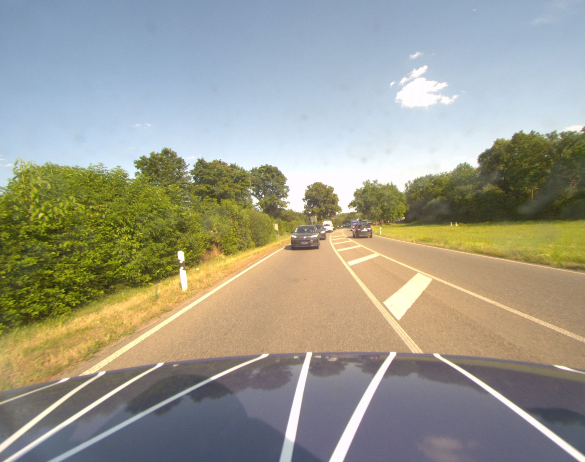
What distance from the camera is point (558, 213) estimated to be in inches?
1544

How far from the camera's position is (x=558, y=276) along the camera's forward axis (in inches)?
249

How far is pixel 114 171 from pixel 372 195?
75.0 m

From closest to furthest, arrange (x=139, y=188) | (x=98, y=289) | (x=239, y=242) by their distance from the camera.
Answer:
(x=98, y=289), (x=139, y=188), (x=239, y=242)

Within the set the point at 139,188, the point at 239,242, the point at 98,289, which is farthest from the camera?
the point at 239,242

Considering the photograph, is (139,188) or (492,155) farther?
(492,155)

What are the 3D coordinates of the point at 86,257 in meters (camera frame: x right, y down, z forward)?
(-4.67, 0.60, 6.01)

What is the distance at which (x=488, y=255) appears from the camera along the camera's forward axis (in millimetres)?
10066

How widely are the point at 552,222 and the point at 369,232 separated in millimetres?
29818

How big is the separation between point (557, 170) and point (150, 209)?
59.1 metres

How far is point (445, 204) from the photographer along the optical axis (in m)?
70.9

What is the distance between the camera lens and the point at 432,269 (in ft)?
26.5

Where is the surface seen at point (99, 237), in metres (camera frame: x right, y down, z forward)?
(-4.80, 0.17, 6.57)

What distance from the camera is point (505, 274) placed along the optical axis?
6801mm

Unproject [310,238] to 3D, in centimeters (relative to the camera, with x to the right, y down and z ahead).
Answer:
(119, 48, 1560)

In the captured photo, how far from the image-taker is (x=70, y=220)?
6.14m

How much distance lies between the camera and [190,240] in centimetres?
1005

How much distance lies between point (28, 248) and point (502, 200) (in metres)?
66.4

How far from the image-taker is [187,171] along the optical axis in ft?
152

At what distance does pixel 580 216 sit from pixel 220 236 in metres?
51.9

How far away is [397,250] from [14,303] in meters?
14.5

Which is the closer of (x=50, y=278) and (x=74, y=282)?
(x=50, y=278)

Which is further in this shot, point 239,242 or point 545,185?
point 545,185
